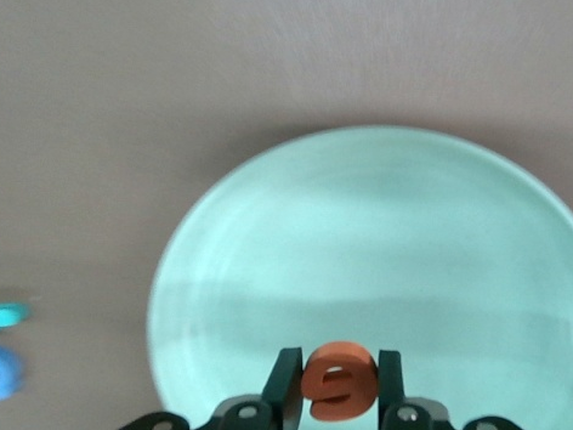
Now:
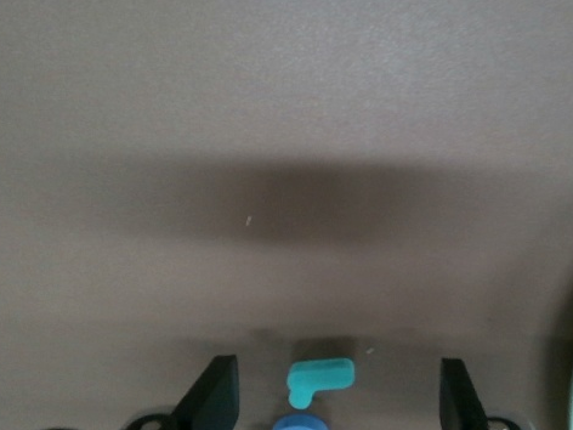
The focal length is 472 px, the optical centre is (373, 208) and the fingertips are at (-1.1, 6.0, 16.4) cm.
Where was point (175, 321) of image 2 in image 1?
out of view
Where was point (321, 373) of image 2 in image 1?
out of view
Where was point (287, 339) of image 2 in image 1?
out of view
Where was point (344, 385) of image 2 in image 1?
[11, 323]
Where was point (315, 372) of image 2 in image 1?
out of view
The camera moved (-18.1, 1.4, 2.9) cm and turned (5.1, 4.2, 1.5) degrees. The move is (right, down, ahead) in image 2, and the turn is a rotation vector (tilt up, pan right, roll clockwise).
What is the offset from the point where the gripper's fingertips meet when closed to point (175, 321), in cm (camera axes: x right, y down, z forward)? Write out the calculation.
In image 1: out of view, so can't triangulate
Estimated depth ≈ 18.0 cm
Right of the camera = (x - centre x) · depth / focal length = (175 - 373) · 18.0 / 472 = -7.6 cm
Down from the camera = (y - centre y) · depth / focal length = (321 - 208) · 18.0 / 472 = 4.3 cm
Offset = (right, down, depth) - fingertips = (-7.6, 4.3, 18.0) - (-1.1, 6.0, 16.4) = (-6.5, -1.7, 1.6) cm
Between the fingers? no
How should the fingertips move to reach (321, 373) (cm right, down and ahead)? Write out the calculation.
In image 1: out of view, so can't triangulate
Estimated depth ≈ 17.8 cm
Right of the camera = (x - centre x) · depth / focal length = (321 - 373) · 17.8 / 472 = -2.0 cm
Down from the camera = (y - centre y) · depth / focal length = (373 - 208) · 17.8 / 472 = 6.2 cm
Offset = (right, down, depth) - fingertips = (-2.0, 6.2, 17.8) - (-1.1, 6.0, 16.4) = (-0.9, 0.2, 1.4) cm
Between the fingers? maybe
